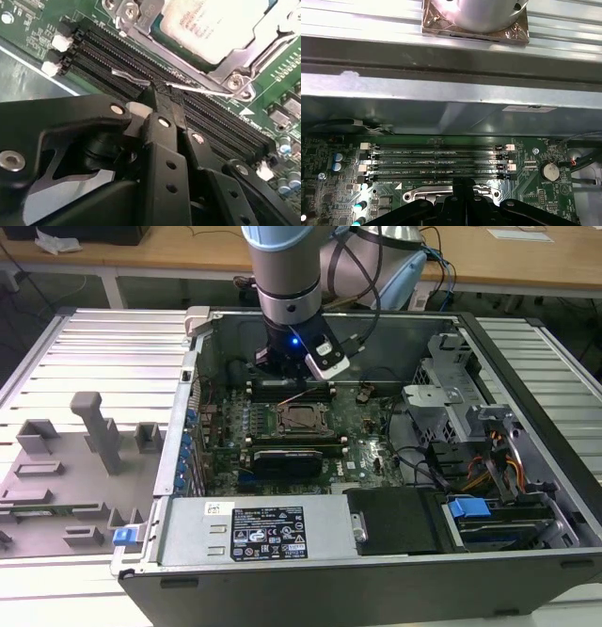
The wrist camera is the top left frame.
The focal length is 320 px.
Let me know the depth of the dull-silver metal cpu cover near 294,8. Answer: 14.9 cm
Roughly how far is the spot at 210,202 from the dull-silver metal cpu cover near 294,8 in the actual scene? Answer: 10.6 cm
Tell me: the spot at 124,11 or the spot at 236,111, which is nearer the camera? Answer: The spot at 124,11
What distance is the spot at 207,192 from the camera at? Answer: 9.6 cm
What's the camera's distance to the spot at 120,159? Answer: 11.1 cm
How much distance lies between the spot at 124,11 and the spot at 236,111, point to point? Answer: 9.0 cm
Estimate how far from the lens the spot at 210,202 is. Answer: 9.2 cm
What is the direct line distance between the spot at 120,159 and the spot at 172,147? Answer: 1.9 cm
